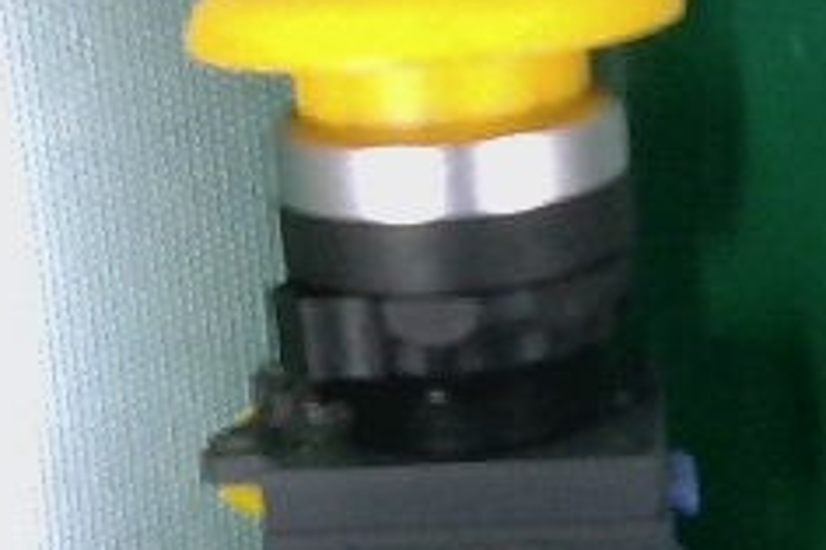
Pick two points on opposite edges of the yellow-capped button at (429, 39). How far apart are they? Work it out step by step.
True size: about 3.7 cm
Edges: (198, 57), (676, 20)
Apparent size = sqrt((676 - 198)^2 + (57 - 20)^2) = 479 px
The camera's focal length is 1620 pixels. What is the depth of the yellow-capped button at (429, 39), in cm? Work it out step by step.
Distance = focal length * true size / apparent size = 1620 * 3.7 / 479 = 12.5 cm
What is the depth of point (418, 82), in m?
0.121
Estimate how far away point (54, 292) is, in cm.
15.5
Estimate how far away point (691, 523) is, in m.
0.154
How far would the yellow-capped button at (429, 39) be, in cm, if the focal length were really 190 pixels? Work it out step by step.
Distance = focal length * true size / apparent size = 190 * 3.7 / 479 = 1.5 cm
